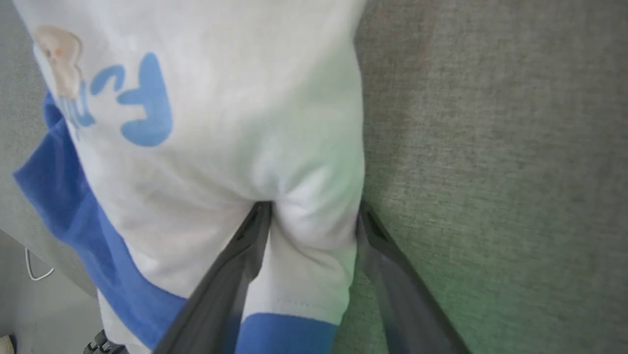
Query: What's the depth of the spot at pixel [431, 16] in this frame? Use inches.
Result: 3.3 in
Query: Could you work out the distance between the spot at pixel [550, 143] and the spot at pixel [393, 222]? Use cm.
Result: 5.8 cm
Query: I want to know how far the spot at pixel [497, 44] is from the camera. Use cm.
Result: 7.8 cm
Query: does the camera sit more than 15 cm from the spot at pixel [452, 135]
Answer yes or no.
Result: no
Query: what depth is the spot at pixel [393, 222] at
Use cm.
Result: 9.7 cm
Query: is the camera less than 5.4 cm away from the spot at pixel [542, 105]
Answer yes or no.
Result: no
